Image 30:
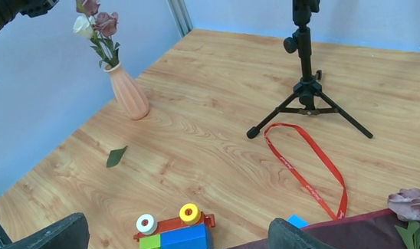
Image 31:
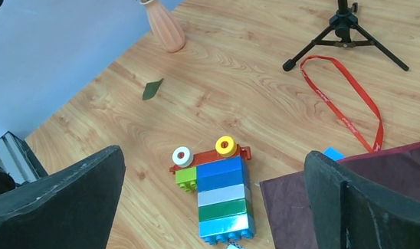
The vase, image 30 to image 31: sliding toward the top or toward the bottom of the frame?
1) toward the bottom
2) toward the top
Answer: 2)
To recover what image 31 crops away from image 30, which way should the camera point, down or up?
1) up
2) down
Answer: 1)
